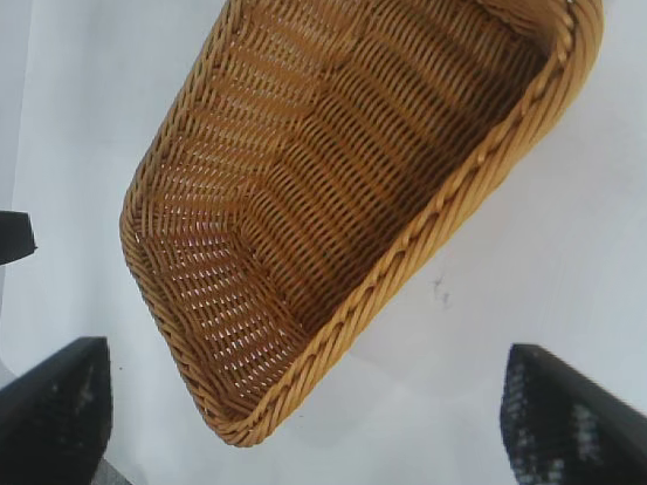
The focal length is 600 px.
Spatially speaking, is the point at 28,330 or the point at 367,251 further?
the point at 28,330

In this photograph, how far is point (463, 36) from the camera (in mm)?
327

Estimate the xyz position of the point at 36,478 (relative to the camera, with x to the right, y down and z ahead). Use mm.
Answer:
(-43, 36, 91)

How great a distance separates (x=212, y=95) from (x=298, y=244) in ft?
0.365

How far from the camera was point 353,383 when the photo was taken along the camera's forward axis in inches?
14.56

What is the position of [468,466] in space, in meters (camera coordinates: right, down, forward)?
(0.076, 0.117, 0.322)

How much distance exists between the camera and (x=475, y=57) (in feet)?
1.058

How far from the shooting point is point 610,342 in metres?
0.279

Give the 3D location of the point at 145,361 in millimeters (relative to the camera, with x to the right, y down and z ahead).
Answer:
(-151, 101, 510)

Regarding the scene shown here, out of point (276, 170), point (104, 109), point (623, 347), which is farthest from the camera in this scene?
point (104, 109)

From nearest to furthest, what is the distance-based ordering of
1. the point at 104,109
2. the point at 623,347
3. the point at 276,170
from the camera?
the point at 623,347
the point at 276,170
the point at 104,109

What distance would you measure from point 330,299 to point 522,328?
12.1 centimetres

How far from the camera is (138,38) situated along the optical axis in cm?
53.1

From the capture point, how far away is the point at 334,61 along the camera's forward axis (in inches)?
14.84

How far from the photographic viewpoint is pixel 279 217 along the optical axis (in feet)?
1.341

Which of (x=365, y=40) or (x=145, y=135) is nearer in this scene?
(x=365, y=40)

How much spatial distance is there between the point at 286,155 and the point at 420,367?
6.49 inches

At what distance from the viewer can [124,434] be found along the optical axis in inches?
20.77

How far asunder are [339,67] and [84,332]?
365mm

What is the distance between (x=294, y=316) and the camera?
1.307 ft

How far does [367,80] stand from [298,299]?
14.7 centimetres

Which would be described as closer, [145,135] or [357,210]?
[357,210]

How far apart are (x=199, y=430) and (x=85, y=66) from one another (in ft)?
1.211
